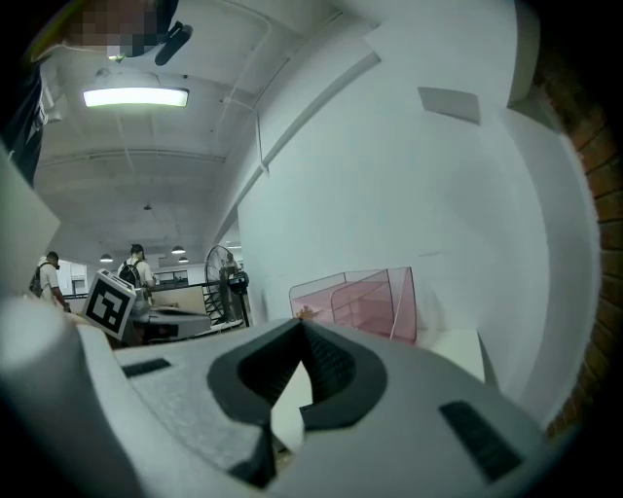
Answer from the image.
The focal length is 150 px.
Q1. Give the depth of the spot at pixel (289, 197) relative to the camera. (Unit: m) Use a full sentence.
A1. The camera is separated from the spot at pixel (289, 197) by 1.066 meters.

Q2. Estimate the camera's range to the spot at pixel (339, 177). (Unit: m) Use a full sentence.
A2. The depth at the spot at pixel (339, 177) is 0.726 meters.

Q3. Please compute the straight-line distance between the spot at pixel (197, 331) and the spot at pixel (195, 326). (Unit: m) Use a full sentence.
A3. Going straight from the spot at pixel (197, 331) to the spot at pixel (195, 326) covers 0.008 meters.

